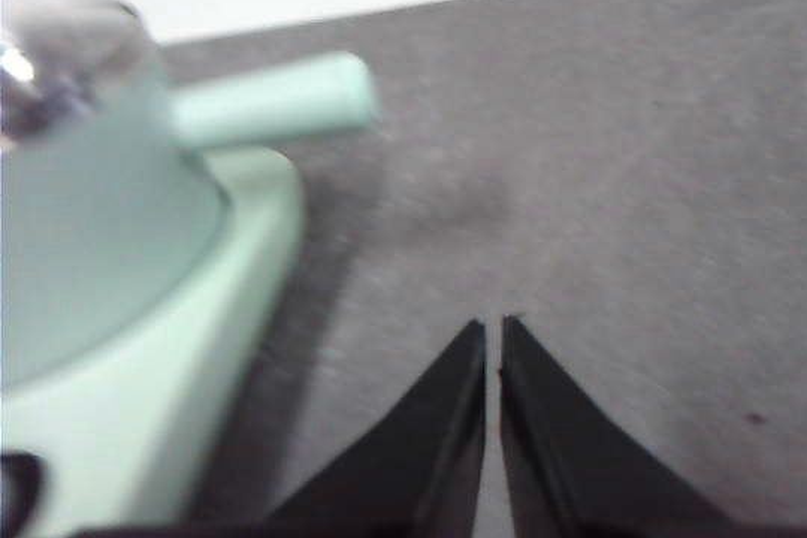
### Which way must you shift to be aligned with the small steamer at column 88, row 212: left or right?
Left.

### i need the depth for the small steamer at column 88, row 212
~24.0cm.

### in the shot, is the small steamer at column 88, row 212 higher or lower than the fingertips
Higher.

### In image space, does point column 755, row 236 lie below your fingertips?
No.

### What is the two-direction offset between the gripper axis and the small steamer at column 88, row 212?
14.3cm to the left; 2.6cm down.

